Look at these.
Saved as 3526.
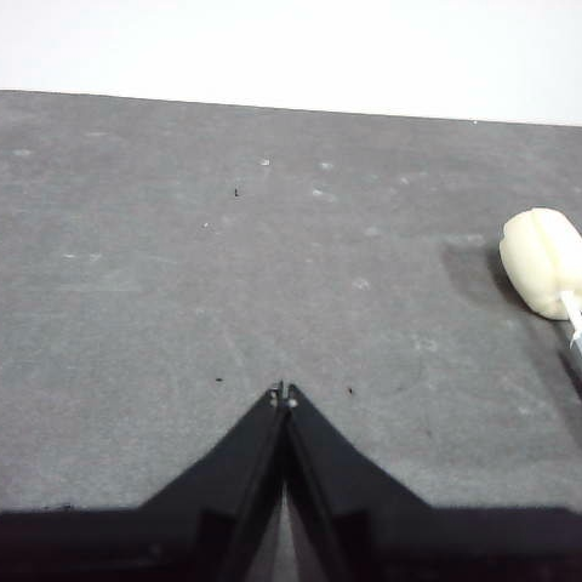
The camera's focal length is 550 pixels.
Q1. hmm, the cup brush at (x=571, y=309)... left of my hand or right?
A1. right

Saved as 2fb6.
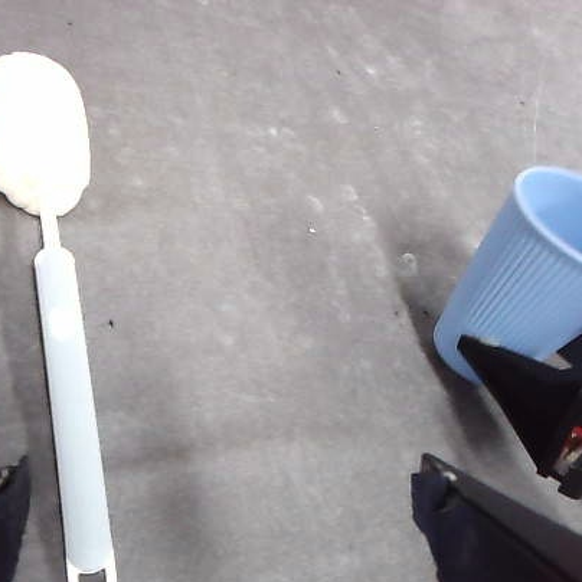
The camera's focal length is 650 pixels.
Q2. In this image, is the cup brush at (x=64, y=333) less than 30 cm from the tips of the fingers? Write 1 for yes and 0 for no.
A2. 1

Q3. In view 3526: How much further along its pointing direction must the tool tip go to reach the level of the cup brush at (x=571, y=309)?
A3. 20.3 cm

